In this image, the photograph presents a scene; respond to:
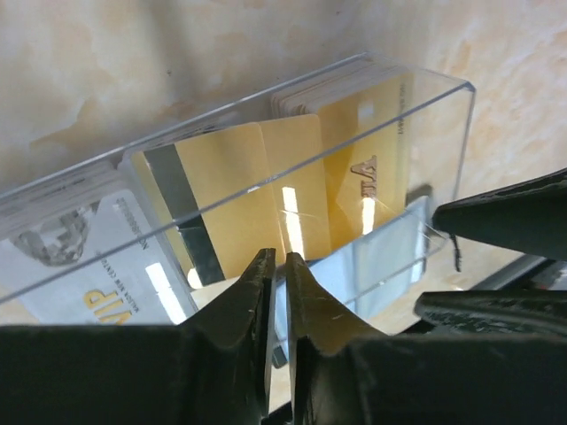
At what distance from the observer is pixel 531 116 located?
1.004 ft

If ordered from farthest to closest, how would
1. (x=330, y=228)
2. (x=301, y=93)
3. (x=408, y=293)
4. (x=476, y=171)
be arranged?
(x=408, y=293) → (x=476, y=171) → (x=330, y=228) → (x=301, y=93)

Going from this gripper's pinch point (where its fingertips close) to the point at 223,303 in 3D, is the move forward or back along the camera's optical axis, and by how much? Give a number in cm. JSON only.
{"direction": "back", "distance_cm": 5.6}

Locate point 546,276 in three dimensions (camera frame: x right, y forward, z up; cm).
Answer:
(35.2, 51.3, -8.6)

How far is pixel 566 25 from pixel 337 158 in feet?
0.723

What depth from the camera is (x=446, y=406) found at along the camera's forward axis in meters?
0.032

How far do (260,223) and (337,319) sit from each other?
0.102 metres

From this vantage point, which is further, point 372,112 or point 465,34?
point 465,34

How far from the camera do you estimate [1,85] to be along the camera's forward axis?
4.95 inches

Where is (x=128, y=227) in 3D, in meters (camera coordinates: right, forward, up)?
(-0.059, 0.143, -0.006)

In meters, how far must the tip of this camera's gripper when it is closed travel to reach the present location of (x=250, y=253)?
0.044

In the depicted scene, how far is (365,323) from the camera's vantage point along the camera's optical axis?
0.268 feet

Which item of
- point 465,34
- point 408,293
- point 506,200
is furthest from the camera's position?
point 408,293

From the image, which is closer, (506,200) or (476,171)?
(506,200)

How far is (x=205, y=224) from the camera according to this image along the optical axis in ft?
0.567

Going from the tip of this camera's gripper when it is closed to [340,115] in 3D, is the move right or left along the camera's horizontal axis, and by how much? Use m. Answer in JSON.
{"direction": "right", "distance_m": 0.026}

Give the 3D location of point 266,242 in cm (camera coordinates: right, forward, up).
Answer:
(-0.9, 19.0, -1.5)

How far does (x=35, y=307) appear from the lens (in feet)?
0.466

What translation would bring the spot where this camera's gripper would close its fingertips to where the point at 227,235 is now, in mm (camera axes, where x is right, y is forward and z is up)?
(-24, 31, 8)

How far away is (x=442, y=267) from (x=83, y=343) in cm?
38.1

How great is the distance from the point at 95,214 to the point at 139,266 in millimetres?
31

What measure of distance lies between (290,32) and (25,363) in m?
0.166

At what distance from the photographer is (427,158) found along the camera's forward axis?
10.48 inches

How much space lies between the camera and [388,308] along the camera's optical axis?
359mm

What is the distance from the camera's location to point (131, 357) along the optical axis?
0.038 m

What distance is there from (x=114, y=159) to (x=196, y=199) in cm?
3.7

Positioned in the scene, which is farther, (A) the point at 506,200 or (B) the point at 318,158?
(B) the point at 318,158
